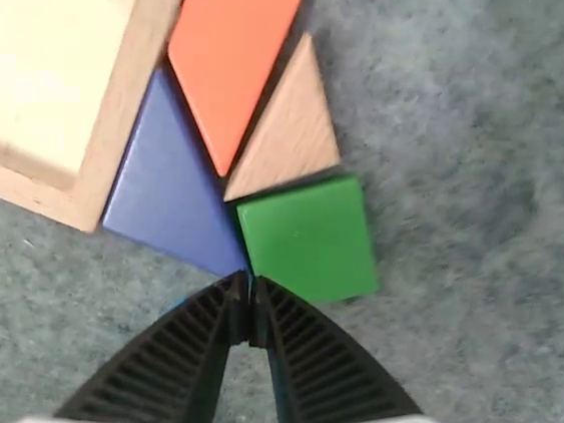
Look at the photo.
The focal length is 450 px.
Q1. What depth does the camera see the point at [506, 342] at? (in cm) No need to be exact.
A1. around 15 centimetres

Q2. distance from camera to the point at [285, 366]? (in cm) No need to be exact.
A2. around 9 centimetres

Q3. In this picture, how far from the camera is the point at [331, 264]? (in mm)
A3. around 132 millimetres

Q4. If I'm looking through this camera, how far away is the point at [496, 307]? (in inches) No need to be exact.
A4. around 6 inches

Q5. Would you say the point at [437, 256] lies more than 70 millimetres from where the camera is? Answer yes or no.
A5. yes

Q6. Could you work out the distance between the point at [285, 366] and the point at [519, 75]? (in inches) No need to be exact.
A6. around 4 inches

